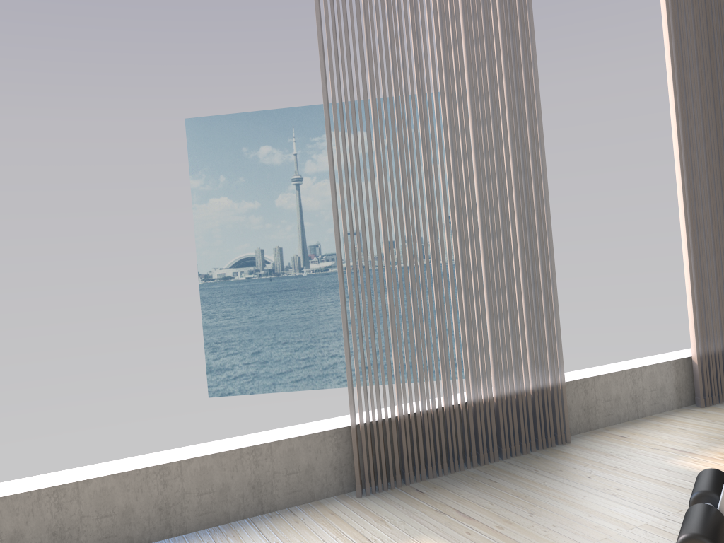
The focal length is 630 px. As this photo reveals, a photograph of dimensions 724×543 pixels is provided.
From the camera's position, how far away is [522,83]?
288 cm

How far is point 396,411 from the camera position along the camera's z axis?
8.84 ft

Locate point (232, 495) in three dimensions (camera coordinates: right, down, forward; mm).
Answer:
(-473, 820, 2297)

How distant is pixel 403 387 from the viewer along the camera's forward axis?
8.33ft

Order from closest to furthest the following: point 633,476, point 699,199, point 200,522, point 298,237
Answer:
point 200,522 → point 633,476 → point 699,199 → point 298,237

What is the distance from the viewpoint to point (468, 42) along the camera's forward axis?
2.75 m

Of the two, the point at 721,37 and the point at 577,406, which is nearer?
the point at 577,406

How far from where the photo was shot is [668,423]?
10.1 ft

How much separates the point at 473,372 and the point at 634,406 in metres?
1.09

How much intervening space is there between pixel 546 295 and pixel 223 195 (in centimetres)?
3124

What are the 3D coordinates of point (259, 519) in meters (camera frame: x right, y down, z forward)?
(-0.38, 0.91, 2.30)

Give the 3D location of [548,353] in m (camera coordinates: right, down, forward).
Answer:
(0.87, 0.38, 2.91)

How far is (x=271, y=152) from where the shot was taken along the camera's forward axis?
3261cm

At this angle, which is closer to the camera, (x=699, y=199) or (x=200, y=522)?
(x=200, y=522)

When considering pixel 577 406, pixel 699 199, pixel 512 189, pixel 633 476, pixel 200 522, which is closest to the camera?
pixel 200 522

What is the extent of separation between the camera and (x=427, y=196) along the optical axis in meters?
2.63

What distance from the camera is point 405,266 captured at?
2566 millimetres

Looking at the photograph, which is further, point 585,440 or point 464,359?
point 585,440

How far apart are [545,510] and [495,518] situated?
0.18 metres

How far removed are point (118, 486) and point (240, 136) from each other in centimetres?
3204

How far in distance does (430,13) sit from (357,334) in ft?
98.3

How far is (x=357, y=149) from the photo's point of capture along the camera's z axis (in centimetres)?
249

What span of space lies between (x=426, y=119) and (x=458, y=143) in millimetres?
181
